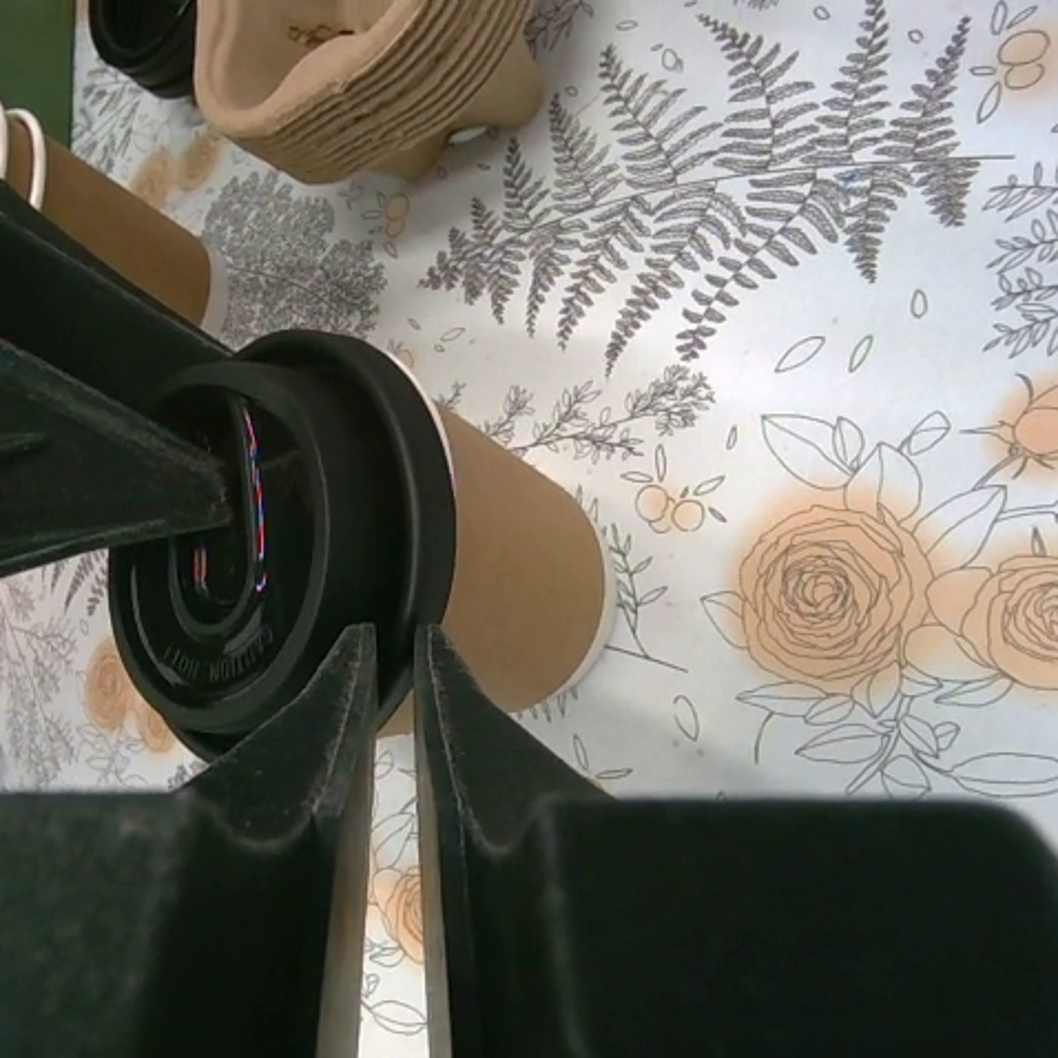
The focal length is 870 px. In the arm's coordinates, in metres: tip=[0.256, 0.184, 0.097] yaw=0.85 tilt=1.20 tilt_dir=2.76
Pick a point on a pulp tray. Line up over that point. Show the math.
Pulp tray: pixel (364, 87)
Spot straight below the gripper: (403, 648)
Gap right in the picture ≈ -0.036 m
Gap up in the picture ≈ 0.147 m
Picture right, in the arm's axes = (cos(yaw), sin(yaw)) = (cos(0.85), sin(0.85)) = (0.660, 0.751)
Picture up, in the arm's axes = (-sin(yaw), cos(yaw)) = (-0.751, 0.660)
Move = gap right * picture right + gap up * picture up = -0.036 * (0.660, 0.751) + 0.147 * (-0.751, 0.660) = (-0.134, 0.070) m
Target = tip + move = (0.256, 0.184) + (-0.134, 0.070) = (0.122, 0.254) m
Distance to move = sqrt((-0.134)^2 + 0.070^2) = 0.151 m
Lined up to begin with (within 0.02 m)? 0.151 >= 0.02, so no
